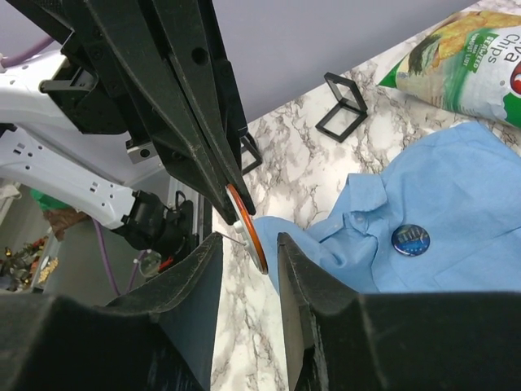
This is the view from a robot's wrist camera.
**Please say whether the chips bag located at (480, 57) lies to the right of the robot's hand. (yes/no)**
Yes

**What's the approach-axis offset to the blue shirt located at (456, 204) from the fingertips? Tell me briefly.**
Close to 158 millimetres.

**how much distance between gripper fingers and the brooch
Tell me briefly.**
Around 313 millimetres to the brooch.

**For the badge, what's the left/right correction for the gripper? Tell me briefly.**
About 1 millimetre left.

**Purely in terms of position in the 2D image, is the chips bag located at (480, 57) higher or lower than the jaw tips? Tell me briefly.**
In the 2D image, the chips bag located at (480, 57) appears higher than the jaw tips.

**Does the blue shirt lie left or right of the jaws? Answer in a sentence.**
I'd say right.

